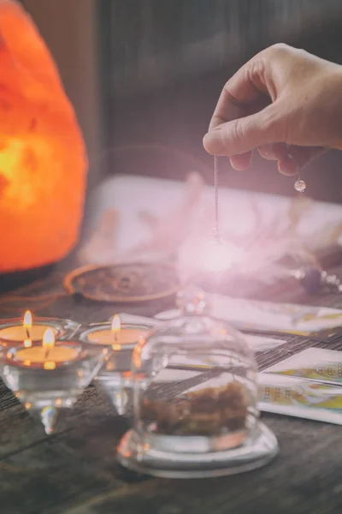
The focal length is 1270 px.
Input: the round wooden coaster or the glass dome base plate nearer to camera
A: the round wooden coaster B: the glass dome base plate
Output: B
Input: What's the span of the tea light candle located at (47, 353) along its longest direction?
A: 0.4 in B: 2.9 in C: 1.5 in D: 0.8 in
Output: C
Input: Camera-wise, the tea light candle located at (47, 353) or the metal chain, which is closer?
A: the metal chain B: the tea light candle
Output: B
